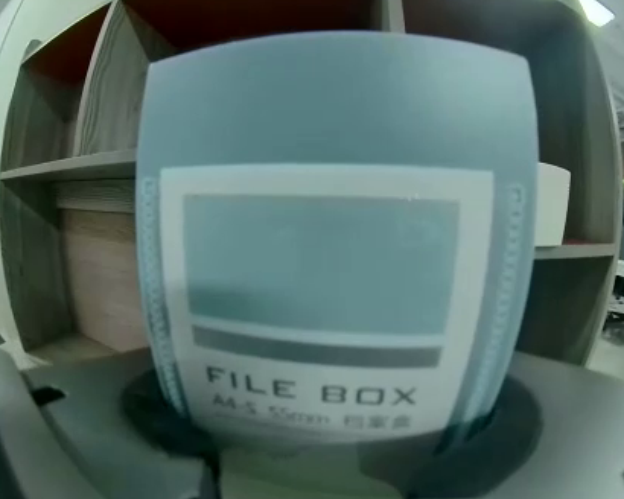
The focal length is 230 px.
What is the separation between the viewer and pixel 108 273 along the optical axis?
333 millimetres

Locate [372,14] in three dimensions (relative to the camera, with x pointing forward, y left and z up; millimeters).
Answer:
(170, -64, 255)

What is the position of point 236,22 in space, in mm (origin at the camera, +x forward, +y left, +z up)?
(210, 104, 295)

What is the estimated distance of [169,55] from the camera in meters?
0.237

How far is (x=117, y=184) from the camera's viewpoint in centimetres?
29.7

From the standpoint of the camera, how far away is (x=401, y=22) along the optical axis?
11.3 centimetres

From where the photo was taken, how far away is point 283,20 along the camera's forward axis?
0.211 m

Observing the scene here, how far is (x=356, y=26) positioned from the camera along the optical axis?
0.213 m

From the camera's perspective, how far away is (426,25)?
0.187 metres

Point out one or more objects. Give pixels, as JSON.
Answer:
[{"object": "blue file box", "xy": [337, 232]}]

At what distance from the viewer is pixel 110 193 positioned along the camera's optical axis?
11.89 inches
